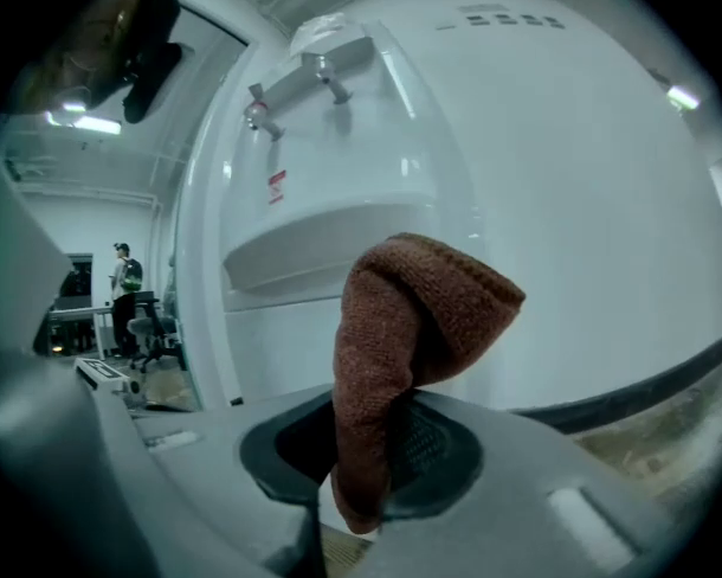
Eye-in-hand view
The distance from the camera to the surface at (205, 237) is 523 mm.
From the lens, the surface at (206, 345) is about 489 mm away.
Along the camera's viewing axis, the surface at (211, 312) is 521 mm out.
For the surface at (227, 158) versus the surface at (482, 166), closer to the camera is the surface at (482, 166).
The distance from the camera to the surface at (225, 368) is 525 mm.
